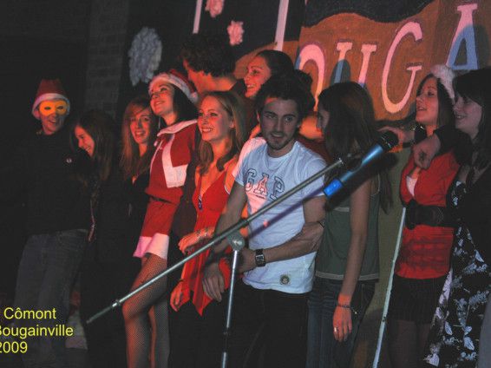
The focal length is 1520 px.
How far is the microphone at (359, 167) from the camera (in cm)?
448.7
